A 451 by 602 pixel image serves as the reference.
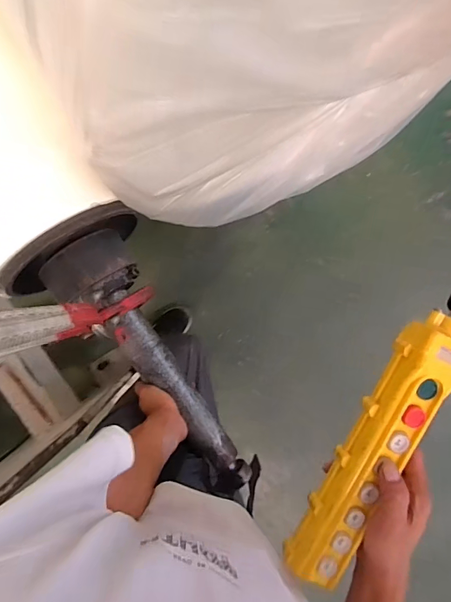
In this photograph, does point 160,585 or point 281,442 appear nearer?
point 160,585

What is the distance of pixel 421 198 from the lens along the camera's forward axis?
4.902ft

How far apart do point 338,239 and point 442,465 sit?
134.4 centimetres

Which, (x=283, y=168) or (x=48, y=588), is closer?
(x=48, y=588)

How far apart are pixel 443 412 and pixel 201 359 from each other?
5.364 feet

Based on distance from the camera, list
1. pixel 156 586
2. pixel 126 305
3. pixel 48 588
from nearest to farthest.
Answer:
pixel 48 588 → pixel 156 586 → pixel 126 305

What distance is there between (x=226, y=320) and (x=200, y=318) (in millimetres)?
102

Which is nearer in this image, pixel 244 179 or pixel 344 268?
pixel 244 179

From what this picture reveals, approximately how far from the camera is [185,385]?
0.693 metres

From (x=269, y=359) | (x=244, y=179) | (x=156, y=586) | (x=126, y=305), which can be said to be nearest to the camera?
(x=156, y=586)

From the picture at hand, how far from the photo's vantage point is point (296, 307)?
62.28 inches

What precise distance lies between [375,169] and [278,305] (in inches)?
24.88

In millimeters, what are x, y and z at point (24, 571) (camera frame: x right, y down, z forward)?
(-84, 112, 170)

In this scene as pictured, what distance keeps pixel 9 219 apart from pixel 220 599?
619 mm

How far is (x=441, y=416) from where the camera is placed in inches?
80.25

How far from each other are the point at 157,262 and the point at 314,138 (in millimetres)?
720

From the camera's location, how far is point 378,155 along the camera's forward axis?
1.477 m

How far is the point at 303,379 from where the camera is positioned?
1.581 meters

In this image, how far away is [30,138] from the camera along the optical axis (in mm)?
637

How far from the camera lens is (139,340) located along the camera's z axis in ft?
2.225

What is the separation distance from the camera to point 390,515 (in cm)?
39.3

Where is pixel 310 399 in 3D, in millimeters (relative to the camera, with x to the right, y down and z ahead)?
(334, 379, 1584)

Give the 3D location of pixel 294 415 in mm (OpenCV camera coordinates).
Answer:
(273, 447, 1601)
